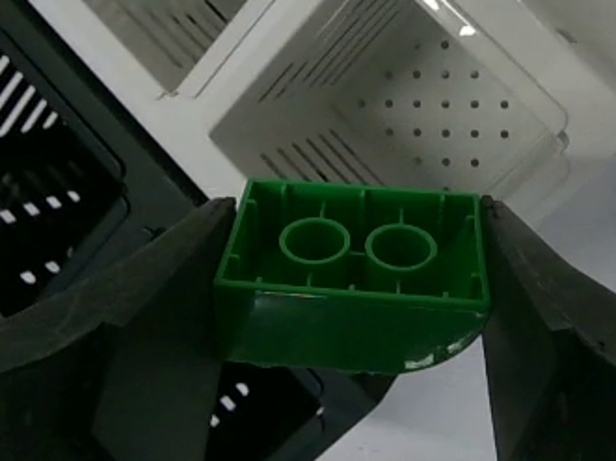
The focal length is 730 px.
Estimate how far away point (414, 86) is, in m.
0.31
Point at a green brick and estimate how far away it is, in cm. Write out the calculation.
Pixel: (339, 277)
Edge pixels: (347, 370), (358, 187)
Size in the image = sqrt((358 - 347)^2 + (370 - 187)^2) = 183 px
Actual size ≈ 3.4 cm
Distance = focal length * actual size / size in the image = 730 * 3.4 / 183 = 13.6 cm
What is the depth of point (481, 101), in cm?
29.9
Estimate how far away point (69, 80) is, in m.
0.23
